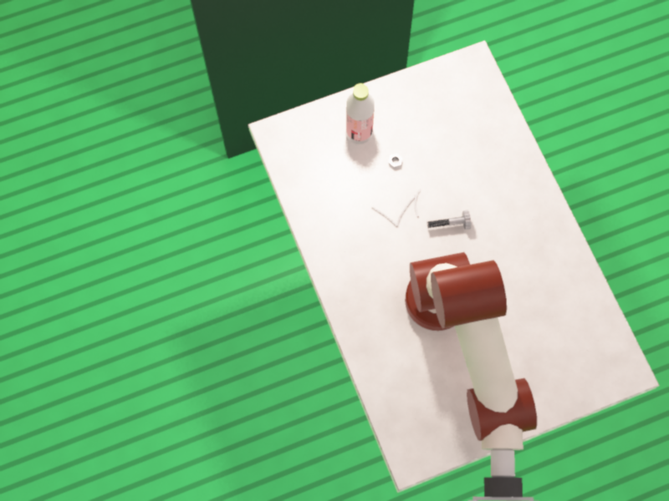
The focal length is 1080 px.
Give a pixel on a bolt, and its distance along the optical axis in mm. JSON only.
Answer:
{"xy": [452, 221], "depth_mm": 2136}

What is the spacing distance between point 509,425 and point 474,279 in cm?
32.0

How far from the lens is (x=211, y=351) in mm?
2981

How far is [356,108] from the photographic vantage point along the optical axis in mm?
2092

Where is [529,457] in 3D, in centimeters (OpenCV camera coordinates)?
(51.9, 55.2, 287.8)

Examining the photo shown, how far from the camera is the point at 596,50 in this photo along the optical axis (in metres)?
3.290

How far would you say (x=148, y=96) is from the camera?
3245 millimetres

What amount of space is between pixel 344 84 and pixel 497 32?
23.09 inches

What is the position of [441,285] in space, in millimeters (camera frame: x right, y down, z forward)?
(168, 55, 1707)

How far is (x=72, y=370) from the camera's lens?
2964 millimetres

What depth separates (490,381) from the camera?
1826 millimetres

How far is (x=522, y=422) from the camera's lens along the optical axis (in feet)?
6.178

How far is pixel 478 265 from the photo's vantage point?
1.736m

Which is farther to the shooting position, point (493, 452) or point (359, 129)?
point (359, 129)

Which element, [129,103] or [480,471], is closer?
[480,471]

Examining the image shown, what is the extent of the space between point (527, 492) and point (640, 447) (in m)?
0.330

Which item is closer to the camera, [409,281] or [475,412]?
[475,412]

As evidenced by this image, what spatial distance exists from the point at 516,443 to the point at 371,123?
2.284 ft
